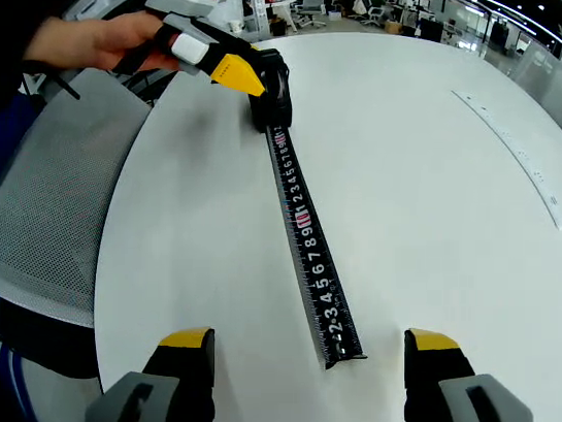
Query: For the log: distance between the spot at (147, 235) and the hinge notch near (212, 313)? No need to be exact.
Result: I can't find the hinge notch in this picture.
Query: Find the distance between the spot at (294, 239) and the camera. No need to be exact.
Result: Roughly 6in.
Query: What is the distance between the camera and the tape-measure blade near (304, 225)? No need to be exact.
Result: I'd estimate 6in.
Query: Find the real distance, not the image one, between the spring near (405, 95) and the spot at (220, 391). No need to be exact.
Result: I can't tell, because I don't see any spring.
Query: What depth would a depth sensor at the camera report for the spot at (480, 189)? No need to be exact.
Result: Its depth is about 6in.
